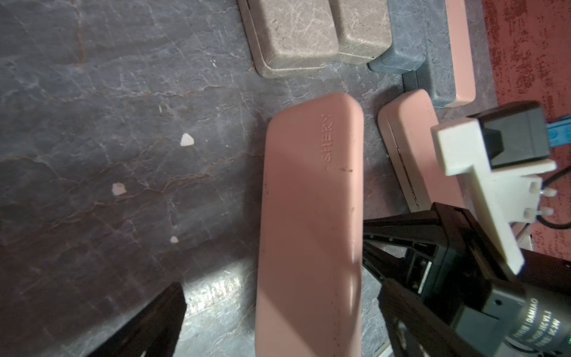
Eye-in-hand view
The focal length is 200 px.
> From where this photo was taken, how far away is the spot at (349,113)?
4.0 inches
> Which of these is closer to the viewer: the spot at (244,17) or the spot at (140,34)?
the spot at (140,34)
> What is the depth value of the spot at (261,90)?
6.6 inches
